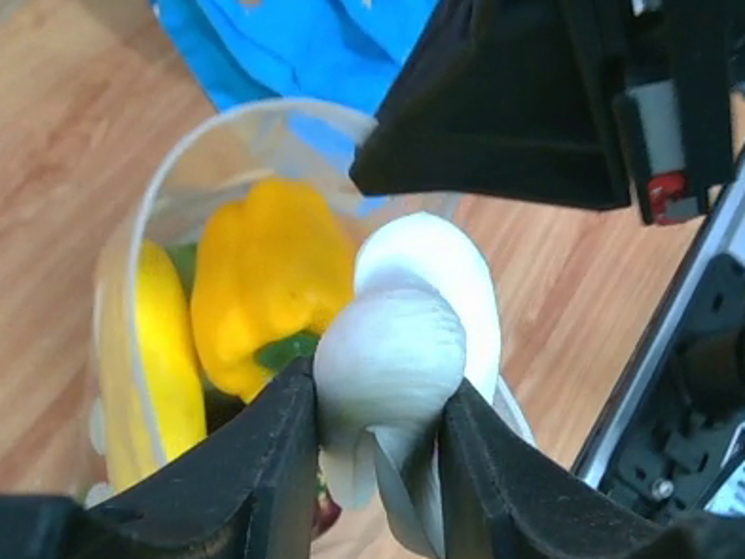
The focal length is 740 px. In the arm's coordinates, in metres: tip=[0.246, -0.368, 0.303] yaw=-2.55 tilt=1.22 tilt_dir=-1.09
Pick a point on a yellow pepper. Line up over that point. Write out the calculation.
Yellow pepper: at (277, 254)
Spot straight below the gripper: (379, 382)
Offset right in the image ≈ -0.011 m
Offset up in the image ≈ 0.065 m
Image right, in the arm's axes = (cos(yaw), sin(yaw)) = (cos(-2.55), sin(-2.55)) = (-0.830, -0.558)
Image up, in the arm's axes = (-sin(yaw), cos(yaw)) = (0.558, -0.830)
Move = offset right × image right + offset up × image up = -0.011 × (-0.830, -0.558) + 0.065 × (0.558, -0.830) = (0.045, -0.048) m
Goal = tip + move = (0.246, -0.368) + (0.045, -0.048) = (0.291, -0.416) m
Length of the move = √(0.045² + (-0.048)²) = 0.066 m
Already lined up (within 0.02 m)? 0.066 ≥ 0.02, so no
